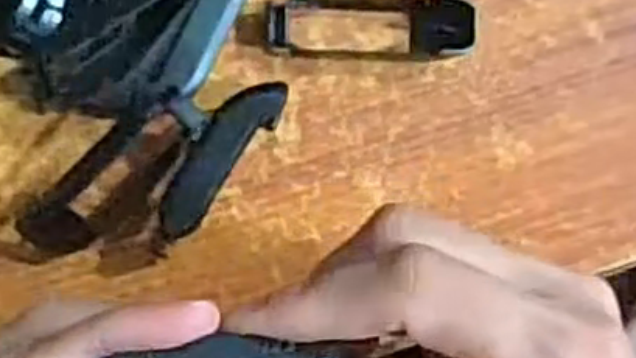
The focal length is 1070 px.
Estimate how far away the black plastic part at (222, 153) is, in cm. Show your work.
Opposite edges: (282, 82), (160, 240)
Physical size ≈ 5.5 cm
Size in the image = √((282 − 160)² + (240 − 82)²) = 200 px
Distance from the camera = focal length × physical size / size in the image = 1070 × 5.5 / 200 = 29.4 cm
